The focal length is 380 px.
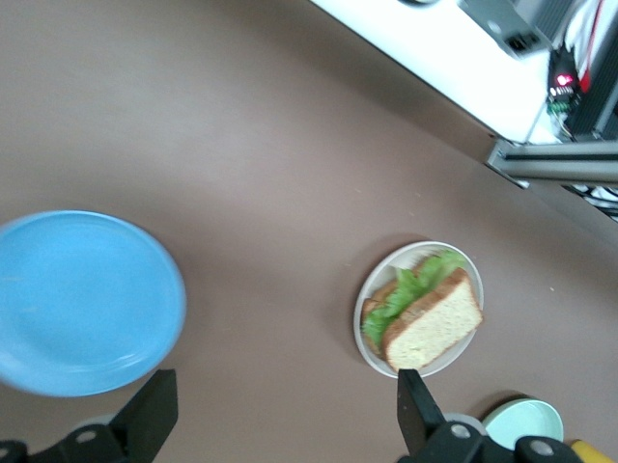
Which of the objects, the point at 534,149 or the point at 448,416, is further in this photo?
the point at 448,416

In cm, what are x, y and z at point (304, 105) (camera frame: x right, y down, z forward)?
(-0.9, -15.2, 43.7)

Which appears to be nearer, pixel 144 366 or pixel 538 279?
pixel 144 366

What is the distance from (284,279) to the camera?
0.47 meters

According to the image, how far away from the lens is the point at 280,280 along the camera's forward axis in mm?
469

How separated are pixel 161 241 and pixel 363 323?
0.880ft

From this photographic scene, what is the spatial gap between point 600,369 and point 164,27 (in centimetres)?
89.1

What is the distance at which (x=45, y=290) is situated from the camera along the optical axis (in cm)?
38.5

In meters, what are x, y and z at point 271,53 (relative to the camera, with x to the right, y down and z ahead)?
(-0.045, -0.203, 0.414)

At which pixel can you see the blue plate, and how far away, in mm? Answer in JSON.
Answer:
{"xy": [82, 299], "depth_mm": 397}

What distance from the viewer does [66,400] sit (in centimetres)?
41.7

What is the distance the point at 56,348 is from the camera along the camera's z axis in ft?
1.31

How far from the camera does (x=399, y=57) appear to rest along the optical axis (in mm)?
456

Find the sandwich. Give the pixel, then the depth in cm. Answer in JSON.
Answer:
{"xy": [425, 313], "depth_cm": 46.0}

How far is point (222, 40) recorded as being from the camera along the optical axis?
397mm

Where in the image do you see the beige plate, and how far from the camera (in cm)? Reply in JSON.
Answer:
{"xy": [446, 358], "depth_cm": 54.8}

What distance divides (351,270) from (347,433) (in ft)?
0.82

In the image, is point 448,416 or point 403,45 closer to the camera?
point 403,45

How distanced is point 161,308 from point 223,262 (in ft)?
0.28

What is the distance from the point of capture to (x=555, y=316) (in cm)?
63.3
